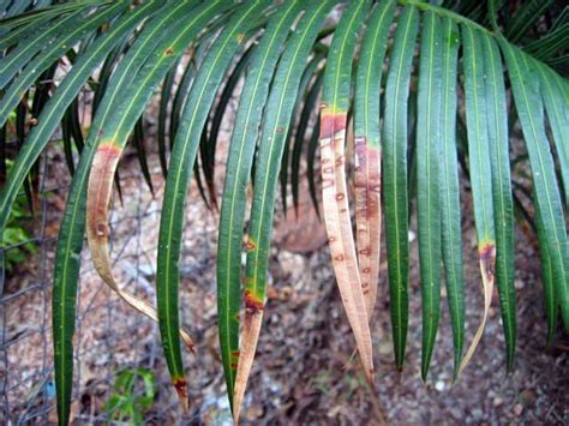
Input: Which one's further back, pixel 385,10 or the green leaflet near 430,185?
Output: pixel 385,10
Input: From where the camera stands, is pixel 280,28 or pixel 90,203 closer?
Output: pixel 90,203
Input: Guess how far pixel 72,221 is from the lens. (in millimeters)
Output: 715 millimeters
